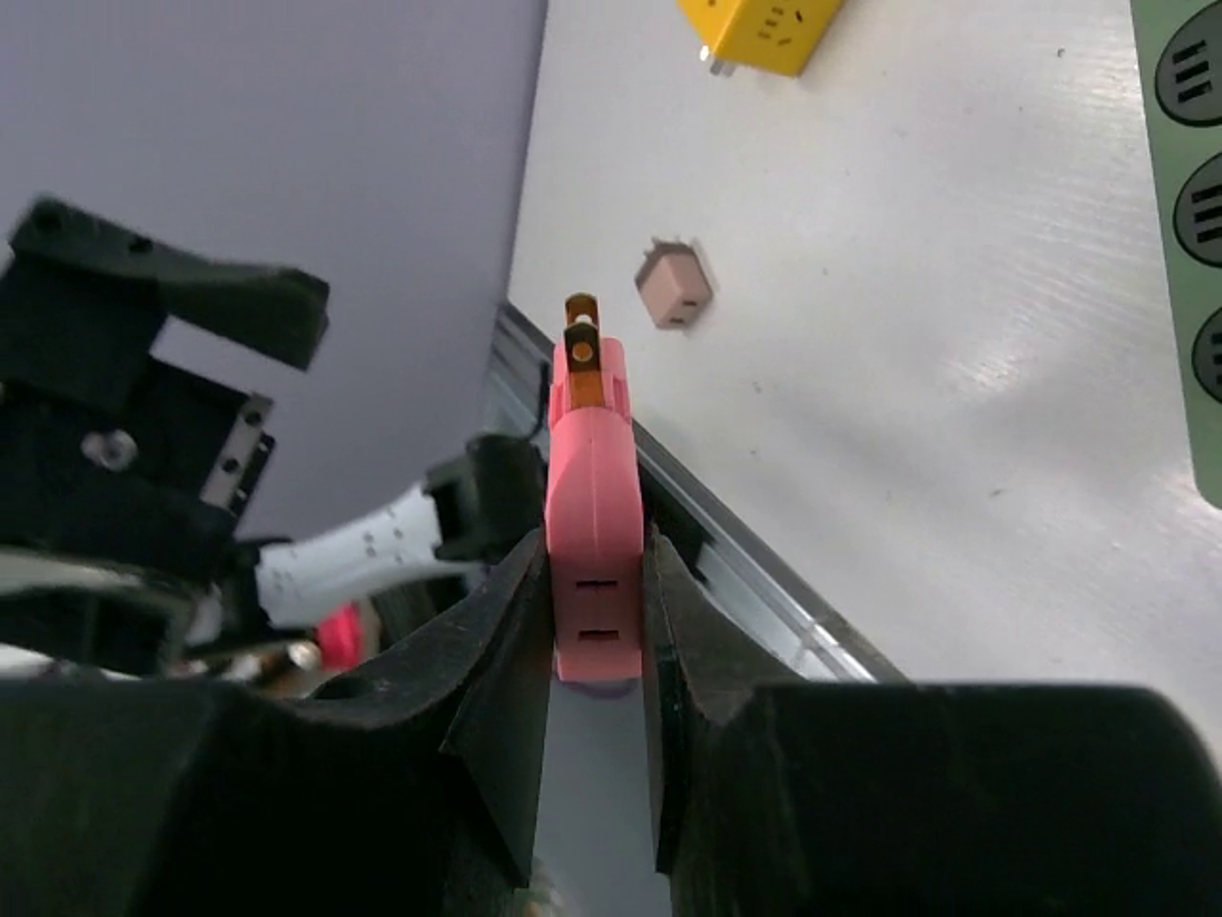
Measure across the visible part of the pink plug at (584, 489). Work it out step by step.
True span ≈ 1.6 cm
Edge pixels: (548, 489), (640, 489)
Apparent span = 640 − 548 = 92 px
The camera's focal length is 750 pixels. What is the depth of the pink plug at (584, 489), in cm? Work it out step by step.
Depth = focal length × true span ÷ apparent span = 750 × 1.6 ÷ 92 = 13.0 cm
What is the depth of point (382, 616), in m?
1.248
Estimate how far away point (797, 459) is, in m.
0.436
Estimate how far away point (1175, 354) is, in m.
0.266
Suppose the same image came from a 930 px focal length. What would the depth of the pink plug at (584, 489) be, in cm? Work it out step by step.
Depth = focal length × true span ÷ apparent span = 930 × 1.6 ÷ 92 = 16.2 cm
